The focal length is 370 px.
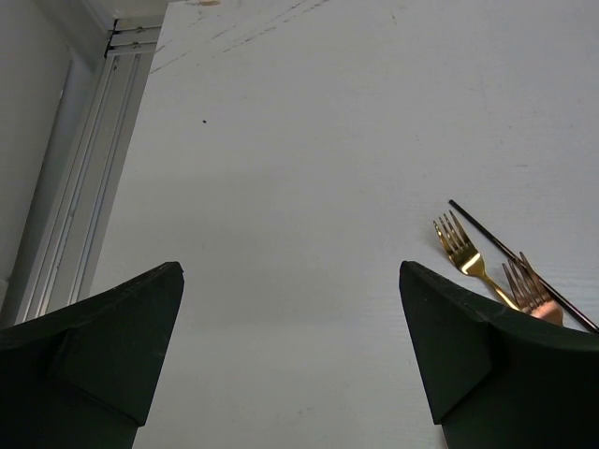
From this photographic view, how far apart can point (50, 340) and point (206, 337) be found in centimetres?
24.2

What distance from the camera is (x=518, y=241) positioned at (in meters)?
0.309

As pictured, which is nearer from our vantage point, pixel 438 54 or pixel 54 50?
pixel 438 54

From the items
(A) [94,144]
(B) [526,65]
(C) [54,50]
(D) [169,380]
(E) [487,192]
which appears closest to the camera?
(D) [169,380]

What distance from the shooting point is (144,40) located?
19.17 inches

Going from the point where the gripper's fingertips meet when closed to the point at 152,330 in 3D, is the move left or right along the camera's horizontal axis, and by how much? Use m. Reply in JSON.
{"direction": "left", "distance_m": 0.044}

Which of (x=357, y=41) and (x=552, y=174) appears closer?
(x=552, y=174)

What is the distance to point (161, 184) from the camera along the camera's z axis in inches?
14.63

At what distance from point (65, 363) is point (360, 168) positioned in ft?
1.014

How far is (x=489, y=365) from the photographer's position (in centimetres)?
7.9

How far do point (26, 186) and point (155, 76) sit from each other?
0.209 meters

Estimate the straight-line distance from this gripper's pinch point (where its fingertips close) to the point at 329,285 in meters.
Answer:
0.167

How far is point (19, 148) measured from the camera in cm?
43.8

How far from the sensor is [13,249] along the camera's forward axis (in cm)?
41.3

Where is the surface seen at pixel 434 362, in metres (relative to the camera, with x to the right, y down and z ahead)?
(0.041, 0.041, 0.112)

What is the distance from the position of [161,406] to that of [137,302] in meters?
0.220

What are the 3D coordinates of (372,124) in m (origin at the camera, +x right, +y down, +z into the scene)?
(0.072, -0.107, 0.373)

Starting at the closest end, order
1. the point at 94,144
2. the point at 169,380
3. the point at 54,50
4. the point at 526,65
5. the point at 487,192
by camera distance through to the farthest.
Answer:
the point at 169,380
the point at 487,192
the point at 526,65
the point at 94,144
the point at 54,50

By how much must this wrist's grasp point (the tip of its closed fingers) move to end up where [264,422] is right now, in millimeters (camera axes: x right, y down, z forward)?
(-23, 129, 125)

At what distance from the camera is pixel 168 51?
449mm

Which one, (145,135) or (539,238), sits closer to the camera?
(539,238)

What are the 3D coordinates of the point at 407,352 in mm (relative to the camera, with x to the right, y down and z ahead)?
(82, 95, 284)

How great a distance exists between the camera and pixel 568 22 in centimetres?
39.9

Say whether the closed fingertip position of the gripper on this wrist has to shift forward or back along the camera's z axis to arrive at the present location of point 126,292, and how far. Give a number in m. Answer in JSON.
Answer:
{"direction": "back", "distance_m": 0.042}

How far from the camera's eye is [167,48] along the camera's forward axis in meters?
0.452

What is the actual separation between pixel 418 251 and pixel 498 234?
7.0cm

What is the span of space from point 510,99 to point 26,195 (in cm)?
56.0
